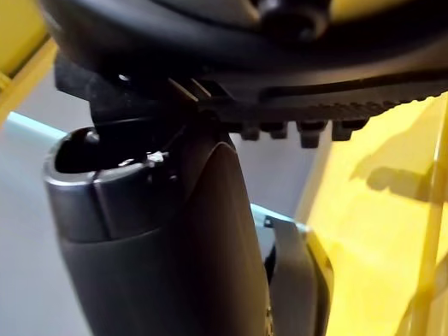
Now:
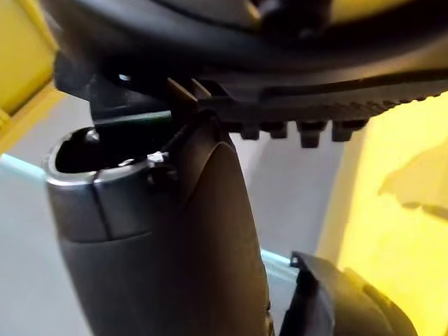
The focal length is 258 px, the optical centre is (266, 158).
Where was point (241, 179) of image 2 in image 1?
on the gripper
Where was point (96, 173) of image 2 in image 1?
on the gripper
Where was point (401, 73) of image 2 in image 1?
on the gripper
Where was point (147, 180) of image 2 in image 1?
on the gripper
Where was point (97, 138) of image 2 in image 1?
on the gripper
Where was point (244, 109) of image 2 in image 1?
on the gripper
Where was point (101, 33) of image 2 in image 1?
on the gripper
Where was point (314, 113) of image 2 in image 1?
on the gripper
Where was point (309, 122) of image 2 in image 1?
on the gripper
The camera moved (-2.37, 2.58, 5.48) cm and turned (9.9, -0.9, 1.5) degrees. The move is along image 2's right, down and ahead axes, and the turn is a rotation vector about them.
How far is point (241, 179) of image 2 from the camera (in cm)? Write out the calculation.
Same point in image 1: it moves with the camera, so can't triangulate
Estimated depth ≈ 8.4 cm
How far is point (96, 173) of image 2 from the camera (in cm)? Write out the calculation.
Same point in image 1: it moves with the camera, so can't triangulate
Estimated depth ≈ 5.1 cm
